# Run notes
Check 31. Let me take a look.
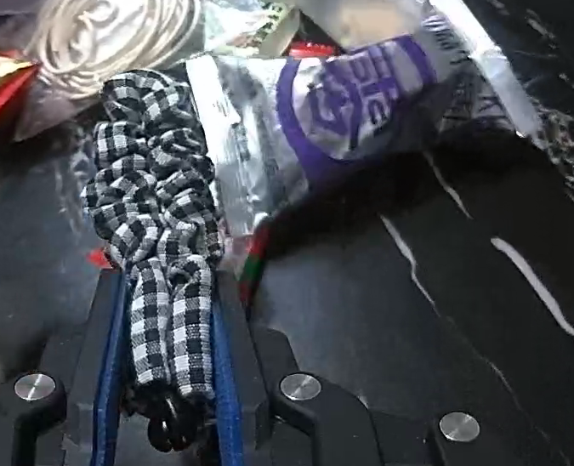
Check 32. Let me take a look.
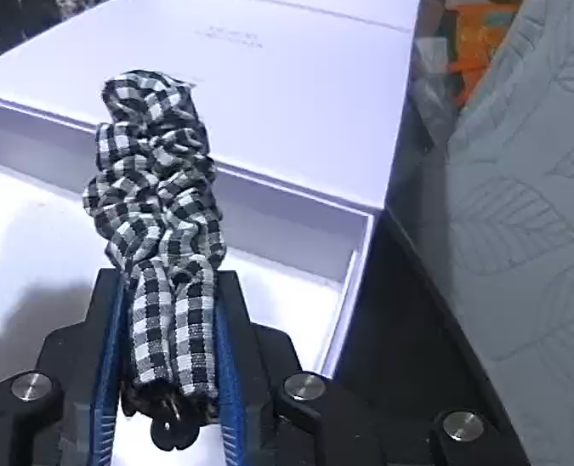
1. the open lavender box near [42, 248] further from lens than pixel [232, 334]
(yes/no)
yes
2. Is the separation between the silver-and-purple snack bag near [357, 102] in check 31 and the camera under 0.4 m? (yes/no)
yes
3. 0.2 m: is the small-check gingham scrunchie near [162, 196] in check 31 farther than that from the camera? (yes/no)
no
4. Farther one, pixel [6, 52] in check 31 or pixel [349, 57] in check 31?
I'd go with pixel [6, 52] in check 31.
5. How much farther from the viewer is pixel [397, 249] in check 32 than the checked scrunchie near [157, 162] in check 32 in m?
Around 0.141 m deeper.
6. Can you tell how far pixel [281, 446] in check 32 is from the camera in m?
I'd say 0.078 m.
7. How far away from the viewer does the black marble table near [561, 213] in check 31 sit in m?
Maybe 0.182 m.
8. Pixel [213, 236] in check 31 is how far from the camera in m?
Looks like 0.121 m.
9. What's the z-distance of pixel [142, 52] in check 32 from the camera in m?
Somewhere near 0.272 m.
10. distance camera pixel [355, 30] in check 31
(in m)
About 0.212 m.
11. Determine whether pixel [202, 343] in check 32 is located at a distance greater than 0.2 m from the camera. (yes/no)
no
